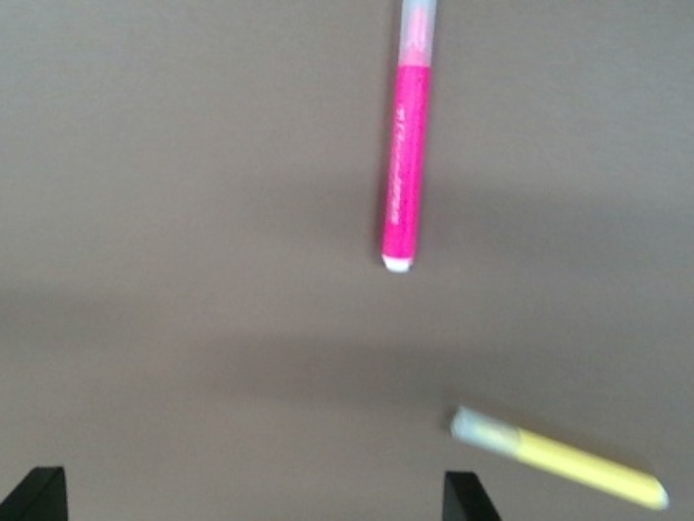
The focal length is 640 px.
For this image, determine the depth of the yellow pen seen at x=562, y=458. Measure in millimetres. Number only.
355
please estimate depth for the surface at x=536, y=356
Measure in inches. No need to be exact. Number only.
14
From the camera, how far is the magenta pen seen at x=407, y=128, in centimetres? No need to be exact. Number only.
30
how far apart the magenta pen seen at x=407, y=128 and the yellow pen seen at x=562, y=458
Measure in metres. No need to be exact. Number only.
0.20
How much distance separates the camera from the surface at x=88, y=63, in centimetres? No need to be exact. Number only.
28
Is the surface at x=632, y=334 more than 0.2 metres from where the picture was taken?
Yes.
